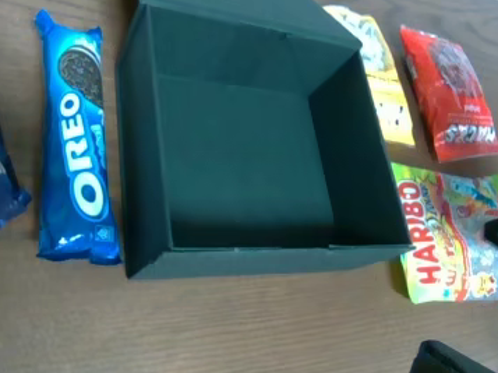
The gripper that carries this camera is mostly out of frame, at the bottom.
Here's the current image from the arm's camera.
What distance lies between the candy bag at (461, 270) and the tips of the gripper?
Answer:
422 mm
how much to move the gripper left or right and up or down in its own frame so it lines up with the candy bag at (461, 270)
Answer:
right: 252 mm, down: 176 mm
